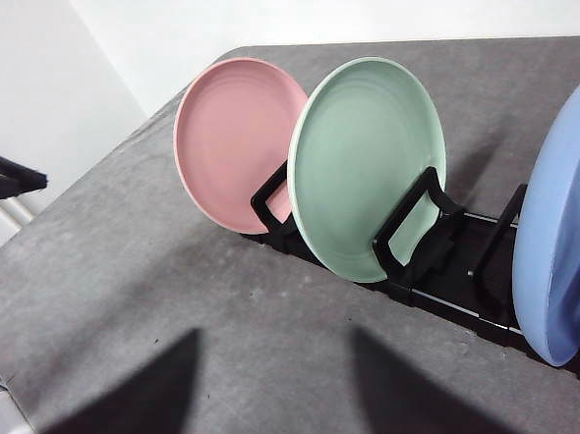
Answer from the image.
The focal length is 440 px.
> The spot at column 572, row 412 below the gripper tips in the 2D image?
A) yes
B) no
A
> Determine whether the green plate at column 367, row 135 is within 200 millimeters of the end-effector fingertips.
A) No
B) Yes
A
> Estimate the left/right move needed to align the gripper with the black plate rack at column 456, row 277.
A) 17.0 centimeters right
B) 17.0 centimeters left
A
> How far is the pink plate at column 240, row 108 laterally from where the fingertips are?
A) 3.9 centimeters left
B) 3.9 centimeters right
A
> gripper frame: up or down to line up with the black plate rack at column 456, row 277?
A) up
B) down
B
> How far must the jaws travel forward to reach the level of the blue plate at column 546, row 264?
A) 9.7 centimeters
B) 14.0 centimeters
A
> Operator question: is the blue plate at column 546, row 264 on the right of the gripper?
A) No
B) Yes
B
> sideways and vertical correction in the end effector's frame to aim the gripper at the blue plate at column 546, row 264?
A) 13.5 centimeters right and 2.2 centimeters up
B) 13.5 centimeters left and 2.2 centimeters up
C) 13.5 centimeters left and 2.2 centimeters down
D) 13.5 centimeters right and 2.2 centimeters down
D
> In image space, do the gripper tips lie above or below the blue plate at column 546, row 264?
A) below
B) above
A
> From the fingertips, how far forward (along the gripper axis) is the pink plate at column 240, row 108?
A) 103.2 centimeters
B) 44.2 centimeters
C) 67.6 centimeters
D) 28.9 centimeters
B
